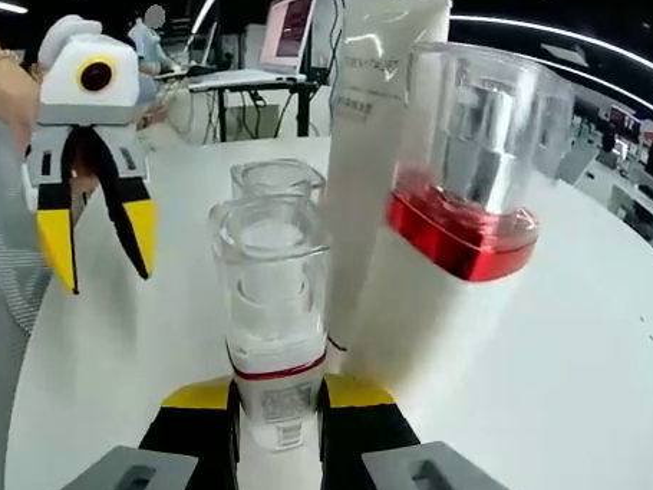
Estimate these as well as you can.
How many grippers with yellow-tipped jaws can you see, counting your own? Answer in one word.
Two
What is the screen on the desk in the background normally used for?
It is normally used for displaying information from a computer.
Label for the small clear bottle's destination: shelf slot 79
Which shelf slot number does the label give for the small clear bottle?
The label gives shelf slot 79.
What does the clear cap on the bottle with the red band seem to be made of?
It seems to be made of clear plastic.
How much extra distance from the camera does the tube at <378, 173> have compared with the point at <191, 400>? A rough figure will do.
2 cm
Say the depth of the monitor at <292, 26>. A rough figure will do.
62 cm
